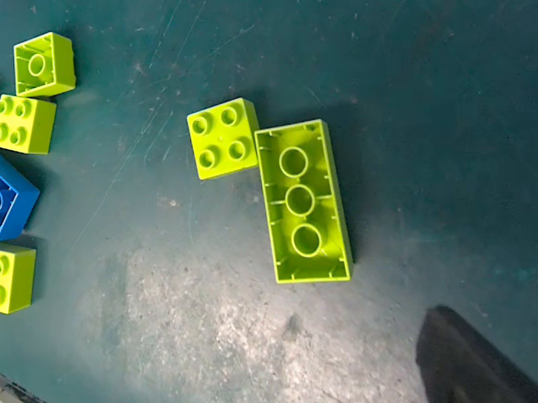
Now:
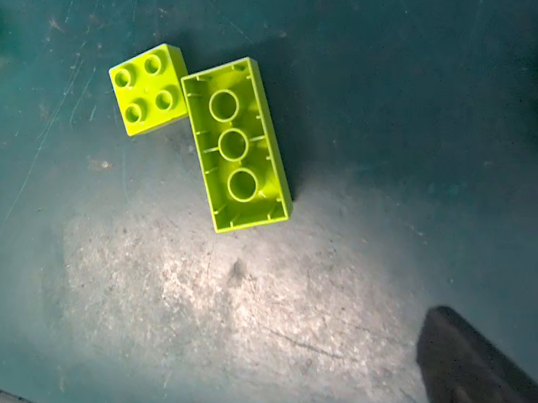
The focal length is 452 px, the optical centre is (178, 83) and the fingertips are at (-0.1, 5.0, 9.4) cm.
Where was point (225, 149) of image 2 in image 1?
[292, 203]
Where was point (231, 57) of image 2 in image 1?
[303, 117]
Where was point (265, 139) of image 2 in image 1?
[331, 199]
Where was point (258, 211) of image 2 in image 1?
[320, 268]
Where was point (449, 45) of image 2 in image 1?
[522, 129]
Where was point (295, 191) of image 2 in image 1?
[357, 253]
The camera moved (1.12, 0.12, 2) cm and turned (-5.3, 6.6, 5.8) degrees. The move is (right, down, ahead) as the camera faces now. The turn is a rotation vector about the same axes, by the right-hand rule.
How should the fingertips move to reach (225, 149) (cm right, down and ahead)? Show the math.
Match in image 1: (292, 203)
Lens distortion: small
With the camera's turn undone = (292, 203) rotated by (5.3, -6.6, -5.8) degrees = (245, 148)
Parallax in x = 245 − 225 = 20 px
Pixels from centre = 245 − 178 = 67 px
Depth = (focal length × move right − pixels from centre × move ahead) ÷ parallax = (452 × 1.12 − 67 × 2) ÷ 20 = (506.24 − 134) ÷ 20 = 372.24 ÷ 20 = 18.6 cm
Right of the camera ≈ 1.9 cm
Down from the camera ≈ 2.5 cm
From the fingertips = (right, down, depth) − fingertips = (1.9, 2.5, 18.6) − (-0.1, 5.0, 9.4) = (2.0, -2.5, 9.2) cm
Would the fingertips close on that exact spot? no
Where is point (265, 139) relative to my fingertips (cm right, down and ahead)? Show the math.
Match in image 1: (331, 199)
Lens distortion: small
With the camera's turn undone = (331, 199) rotated by (5.3, -6.6, -5.8) degrees = (281, 140)
Parallax in x = 281 − 265 = 16 px
Pixels from centre = 281 − 178 = 103 px
Depth = (focal length × move right − pixels from centre × move ahead) ÷ parallax = (452 × 1.12 − 103 × 2) ÷ 16 = (506.24 − 206) ÷ 16 = 300.24 ÷ 16 = 18.8 cm
Right of the camera = (x − centre x) × depth ÷ focal length = (265 − 178) × 18.8 ÷ 452 = 3.6 cm
Down from the camera = (y − centre y) × depth ÷ focal length = (139 − 83) × 18.8 ÷ 452 = 2.3 cm
From the fingertips = (right, down, depth) − fingertips = (3.6, 2.3, 18.8) − (-0.1, 5.0, 9.4) = (3.7, -2.7, 9.4) cm
Would the fingertips close on that exact spot? no
